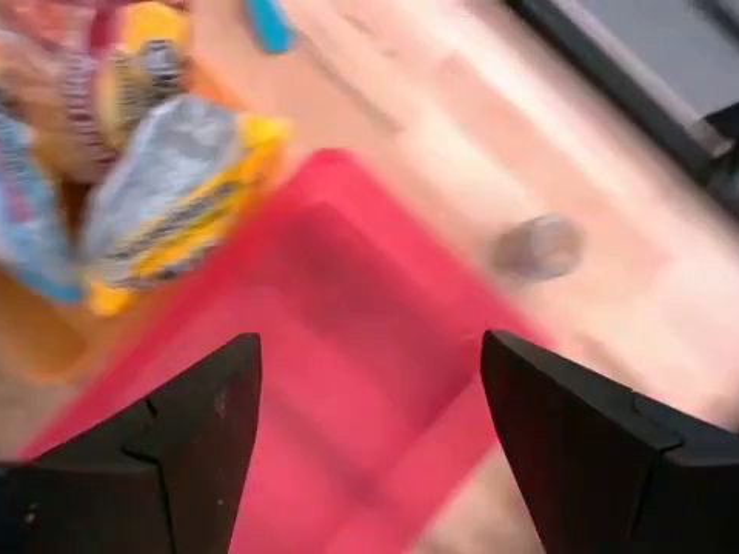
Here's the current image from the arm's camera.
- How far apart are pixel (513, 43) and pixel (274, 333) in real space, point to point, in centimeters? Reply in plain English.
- I get 28.1 centimetres.
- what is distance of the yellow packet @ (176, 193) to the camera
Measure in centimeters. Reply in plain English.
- Around 25.2 centimetres.
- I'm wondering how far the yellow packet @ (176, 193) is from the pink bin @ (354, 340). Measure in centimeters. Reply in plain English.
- Best guess: 15.6 centimetres.
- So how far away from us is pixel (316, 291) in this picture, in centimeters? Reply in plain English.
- Around 34.4 centimetres.
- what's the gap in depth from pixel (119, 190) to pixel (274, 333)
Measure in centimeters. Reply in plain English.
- It's 7.5 centimetres farther away.
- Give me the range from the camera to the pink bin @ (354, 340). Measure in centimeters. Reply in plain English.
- Looks like 34.5 centimetres.
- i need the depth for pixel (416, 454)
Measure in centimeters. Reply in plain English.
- Close to 34.1 centimetres.
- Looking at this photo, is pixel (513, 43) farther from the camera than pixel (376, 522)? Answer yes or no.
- yes
